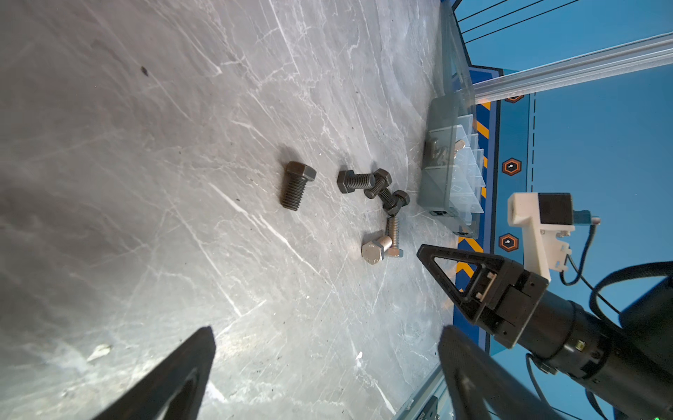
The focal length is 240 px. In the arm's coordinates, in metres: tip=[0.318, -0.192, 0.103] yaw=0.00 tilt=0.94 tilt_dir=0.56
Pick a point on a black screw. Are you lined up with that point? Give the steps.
Black screw: pixel (300, 172)
Spot straight below the gripper: (219, 288)
Gap right in the image ≈ 0.052 m
Gap up in the image ≈ 0.072 m
Image right, in the arm's axes = (cos(yaw), sin(yaw)) = (cos(0.00), sin(0.00)) = (1.000, 0.000)
Image up, in the arm's axes = (-sin(yaw), cos(yaw)) = (0.000, 1.000)
Move = gap right · image right + gap up · image up = 0.052 · (1.000, 0.000) + 0.072 · (0.000, 1.000) = (0.052, 0.072) m
New position = tip + move = (0.318, -0.192) + (0.052, 0.072) = (0.370, -0.120) m
Distance to move = √(0.052² + 0.072²) = 0.089 m
Lined up (within 0.02 m)? 0.089 ≥ 0.02, so no
